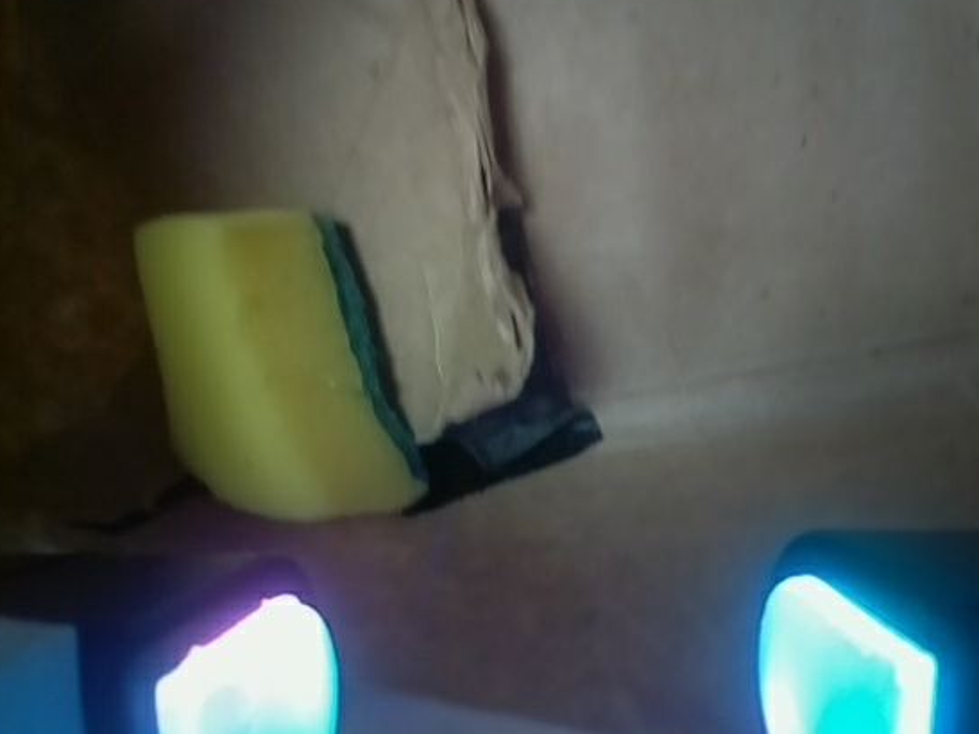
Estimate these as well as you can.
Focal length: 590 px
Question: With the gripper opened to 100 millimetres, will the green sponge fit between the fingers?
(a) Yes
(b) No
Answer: (a)

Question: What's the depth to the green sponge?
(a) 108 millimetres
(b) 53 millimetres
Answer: (a)

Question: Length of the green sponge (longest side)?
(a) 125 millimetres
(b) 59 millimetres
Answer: (b)

